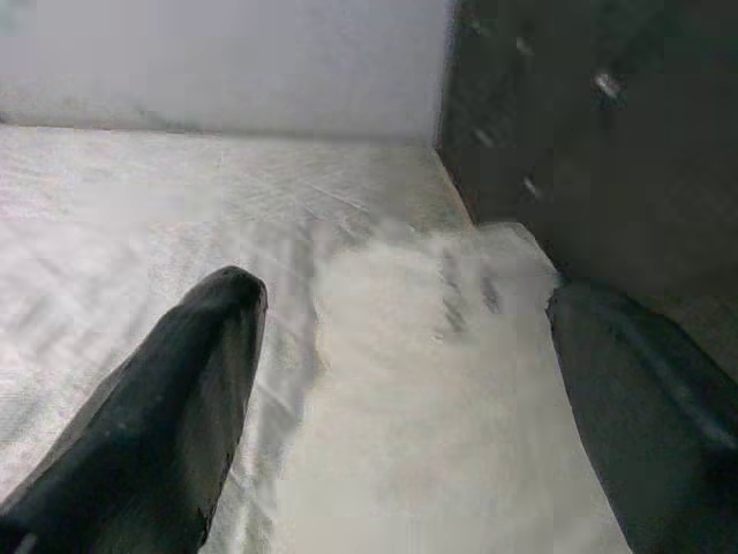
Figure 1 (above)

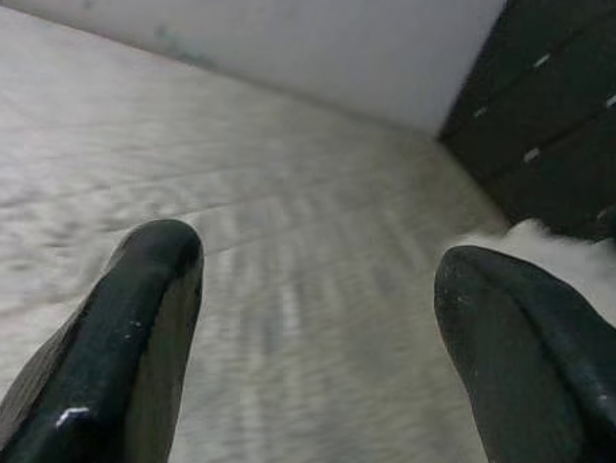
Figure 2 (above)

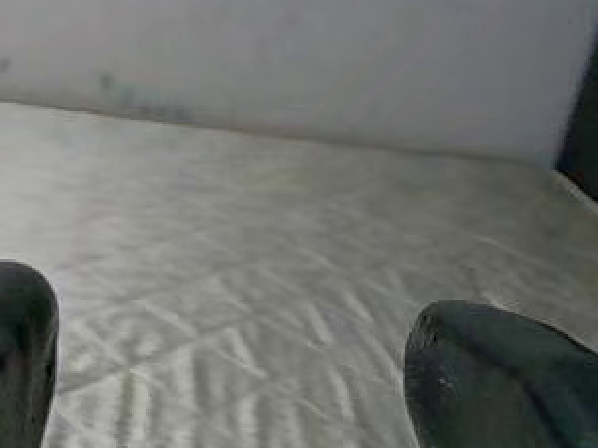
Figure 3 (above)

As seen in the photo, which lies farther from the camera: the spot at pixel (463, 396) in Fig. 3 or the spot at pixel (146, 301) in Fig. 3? spot at pixel (146, 301) in Fig. 3
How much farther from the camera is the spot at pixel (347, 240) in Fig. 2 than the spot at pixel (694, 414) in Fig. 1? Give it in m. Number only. 0.881
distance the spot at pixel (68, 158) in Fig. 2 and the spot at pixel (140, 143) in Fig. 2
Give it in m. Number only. 0.153
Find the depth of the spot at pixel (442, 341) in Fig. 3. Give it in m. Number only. 0.098
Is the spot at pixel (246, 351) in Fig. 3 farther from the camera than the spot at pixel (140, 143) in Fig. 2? No
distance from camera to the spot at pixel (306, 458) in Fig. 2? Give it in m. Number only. 0.546
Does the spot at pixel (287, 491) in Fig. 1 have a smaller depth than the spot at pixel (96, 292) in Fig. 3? Yes
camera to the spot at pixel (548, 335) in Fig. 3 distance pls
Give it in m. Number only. 0.088
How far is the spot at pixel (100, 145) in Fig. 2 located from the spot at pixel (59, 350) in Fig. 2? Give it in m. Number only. 0.915
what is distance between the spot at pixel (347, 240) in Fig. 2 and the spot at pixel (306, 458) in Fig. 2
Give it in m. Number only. 0.453
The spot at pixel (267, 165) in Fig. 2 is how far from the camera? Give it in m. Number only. 1.078
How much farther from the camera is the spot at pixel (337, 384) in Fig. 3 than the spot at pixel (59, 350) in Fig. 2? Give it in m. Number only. 0.747
